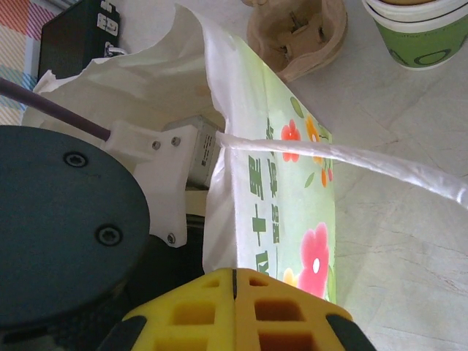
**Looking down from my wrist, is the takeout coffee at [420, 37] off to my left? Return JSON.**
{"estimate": false}

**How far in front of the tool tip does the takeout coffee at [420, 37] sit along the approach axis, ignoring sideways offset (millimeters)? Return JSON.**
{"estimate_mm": 170}

